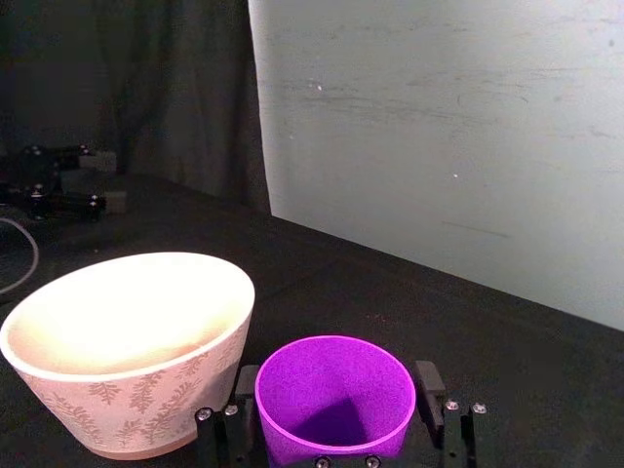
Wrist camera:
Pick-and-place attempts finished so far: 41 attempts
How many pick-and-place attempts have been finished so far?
41 attempts have been finished so far.
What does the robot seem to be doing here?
It seems to be gripping a purple cup, perhaps to pick it up or set it down near a bowl.
How do the surface at column 134, row 345 and the surface at column 559, row 72 compare, which is closer to the camera?
surface at column 134, row 345
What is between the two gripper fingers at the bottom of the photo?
A purple cup
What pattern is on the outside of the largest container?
Leafy sprigs or fern shapes
Between the bowl near column 132, row 352 and the cup near column 333, row 400, which is at greater depth?
bowl
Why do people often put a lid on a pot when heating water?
A lid keeps the heat in, so the water boils sooner.
